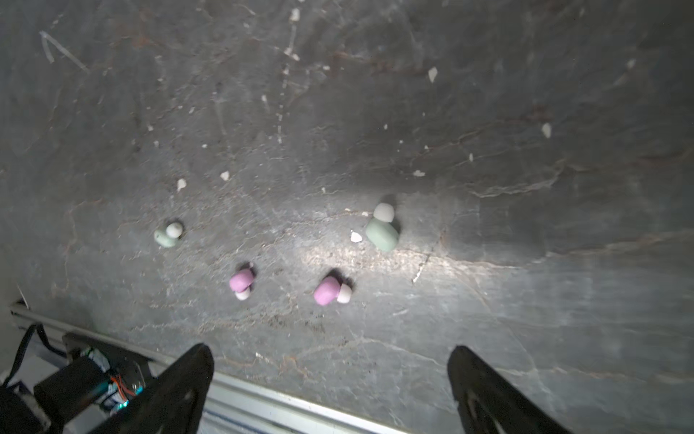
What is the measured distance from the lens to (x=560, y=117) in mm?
112

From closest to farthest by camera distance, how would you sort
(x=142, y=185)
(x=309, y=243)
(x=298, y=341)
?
(x=309, y=243) → (x=298, y=341) → (x=142, y=185)

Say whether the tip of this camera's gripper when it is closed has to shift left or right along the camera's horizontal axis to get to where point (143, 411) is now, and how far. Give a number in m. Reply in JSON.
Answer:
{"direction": "left", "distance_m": 0.047}

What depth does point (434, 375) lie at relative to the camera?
0.562 ft

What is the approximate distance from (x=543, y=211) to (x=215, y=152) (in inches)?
8.45

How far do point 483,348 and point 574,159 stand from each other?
0.366ft

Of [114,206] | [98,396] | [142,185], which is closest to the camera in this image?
[142,185]

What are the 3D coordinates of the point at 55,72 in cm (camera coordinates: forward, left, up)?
(23.6, 26.9, 13.3)

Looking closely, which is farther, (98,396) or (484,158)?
(98,396)

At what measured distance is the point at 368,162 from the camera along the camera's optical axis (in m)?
0.149

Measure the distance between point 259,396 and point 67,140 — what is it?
326mm

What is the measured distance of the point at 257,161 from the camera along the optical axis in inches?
7.01

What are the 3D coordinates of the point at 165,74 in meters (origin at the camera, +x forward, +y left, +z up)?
(0.188, 0.129, 0.104)

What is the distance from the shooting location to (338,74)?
142 mm

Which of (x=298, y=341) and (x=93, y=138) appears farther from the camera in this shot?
(x=93, y=138)

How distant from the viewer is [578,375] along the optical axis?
0.452ft

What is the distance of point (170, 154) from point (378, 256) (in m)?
0.190

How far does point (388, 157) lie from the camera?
5.67 inches

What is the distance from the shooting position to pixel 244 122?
173 millimetres

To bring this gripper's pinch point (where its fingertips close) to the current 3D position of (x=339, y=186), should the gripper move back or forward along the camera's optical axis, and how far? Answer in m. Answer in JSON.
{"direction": "forward", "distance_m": 0.066}

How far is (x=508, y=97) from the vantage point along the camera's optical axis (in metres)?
0.117

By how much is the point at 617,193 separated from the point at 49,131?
475 mm

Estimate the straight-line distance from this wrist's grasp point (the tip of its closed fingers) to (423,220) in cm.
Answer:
9.0

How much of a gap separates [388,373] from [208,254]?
180mm

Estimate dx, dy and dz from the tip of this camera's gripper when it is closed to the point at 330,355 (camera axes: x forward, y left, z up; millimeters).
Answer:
(108, 1, -56)

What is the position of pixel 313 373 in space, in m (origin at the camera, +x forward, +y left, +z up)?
(0.214, 0.017, -0.129)

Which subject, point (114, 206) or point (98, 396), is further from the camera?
point (98, 396)
